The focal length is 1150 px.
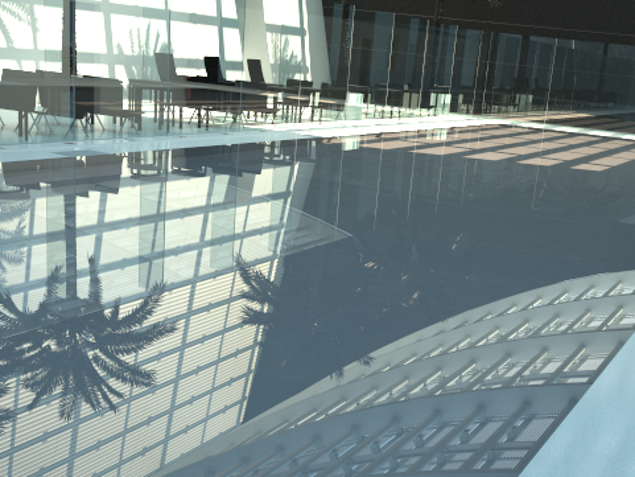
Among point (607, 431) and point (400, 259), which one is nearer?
point (607, 431)

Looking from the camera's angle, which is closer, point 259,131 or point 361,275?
point 361,275

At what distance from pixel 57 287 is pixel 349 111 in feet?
70.0

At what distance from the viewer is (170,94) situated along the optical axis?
70.2ft

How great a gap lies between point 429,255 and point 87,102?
9256 mm

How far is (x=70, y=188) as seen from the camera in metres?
13.7

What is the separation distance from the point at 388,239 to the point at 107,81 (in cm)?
877

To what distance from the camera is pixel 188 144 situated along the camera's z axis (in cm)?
2047

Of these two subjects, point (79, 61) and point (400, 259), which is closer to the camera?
point (400, 259)

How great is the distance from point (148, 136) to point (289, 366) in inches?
569

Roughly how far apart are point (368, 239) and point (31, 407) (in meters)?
6.64

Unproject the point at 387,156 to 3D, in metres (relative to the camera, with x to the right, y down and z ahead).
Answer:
(1.29, -1.45, 22.10)

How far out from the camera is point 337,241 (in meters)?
11.7

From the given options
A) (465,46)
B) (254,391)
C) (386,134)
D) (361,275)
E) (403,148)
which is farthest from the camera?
(465,46)

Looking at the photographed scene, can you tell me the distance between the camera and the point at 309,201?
47.8 feet

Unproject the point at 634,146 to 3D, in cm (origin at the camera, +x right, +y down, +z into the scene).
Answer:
(893, -255, 3365)

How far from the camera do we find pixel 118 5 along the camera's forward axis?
19.6 meters

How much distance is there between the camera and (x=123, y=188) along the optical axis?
14.2 metres

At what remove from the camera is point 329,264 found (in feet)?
33.9

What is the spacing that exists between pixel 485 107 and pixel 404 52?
8767mm

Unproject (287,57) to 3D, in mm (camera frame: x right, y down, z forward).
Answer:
(-606, -3632, 25675)

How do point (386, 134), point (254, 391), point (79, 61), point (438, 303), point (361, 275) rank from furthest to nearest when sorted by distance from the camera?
point (386, 134) → point (79, 61) → point (361, 275) → point (438, 303) → point (254, 391)

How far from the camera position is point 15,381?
607 centimetres
